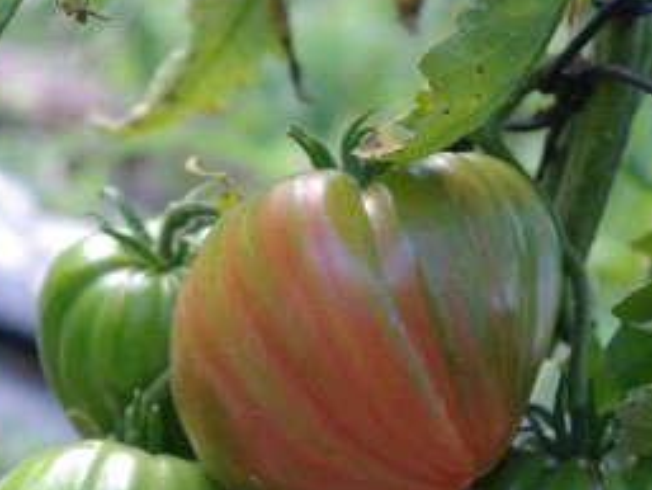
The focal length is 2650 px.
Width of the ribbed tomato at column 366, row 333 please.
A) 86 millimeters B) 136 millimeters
A
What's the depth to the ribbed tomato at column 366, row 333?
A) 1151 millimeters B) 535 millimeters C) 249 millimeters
B
